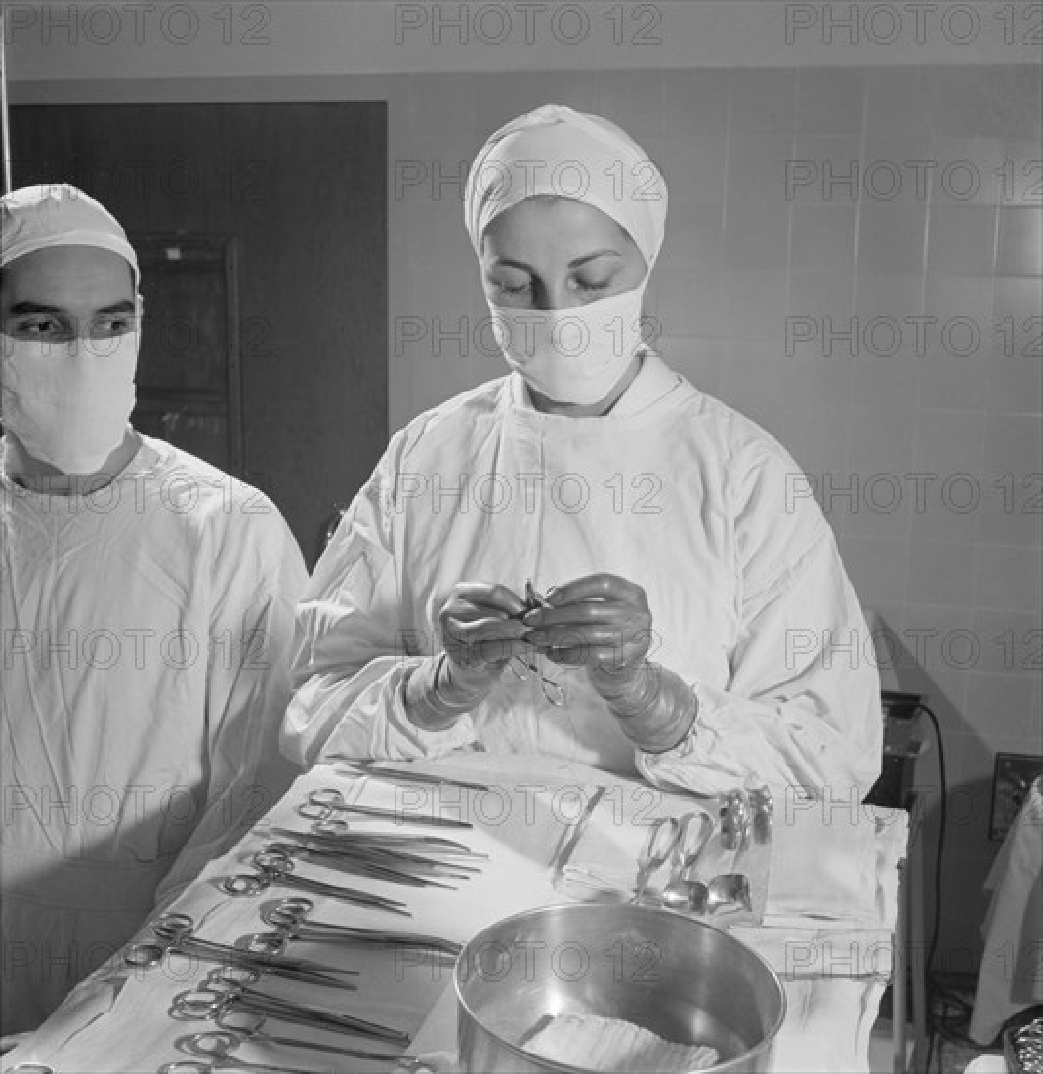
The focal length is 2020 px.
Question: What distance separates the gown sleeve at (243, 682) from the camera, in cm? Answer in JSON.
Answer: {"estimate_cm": 212.2}

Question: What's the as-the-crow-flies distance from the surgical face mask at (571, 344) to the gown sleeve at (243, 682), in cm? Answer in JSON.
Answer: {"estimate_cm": 50.5}

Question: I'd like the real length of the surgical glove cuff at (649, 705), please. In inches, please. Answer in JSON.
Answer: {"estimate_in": 3.9}

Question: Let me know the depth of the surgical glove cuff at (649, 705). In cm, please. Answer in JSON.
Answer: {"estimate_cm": 178.2}

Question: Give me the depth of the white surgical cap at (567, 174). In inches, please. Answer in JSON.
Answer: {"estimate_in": 74.8}

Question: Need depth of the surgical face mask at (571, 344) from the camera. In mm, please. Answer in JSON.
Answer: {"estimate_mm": 1974}

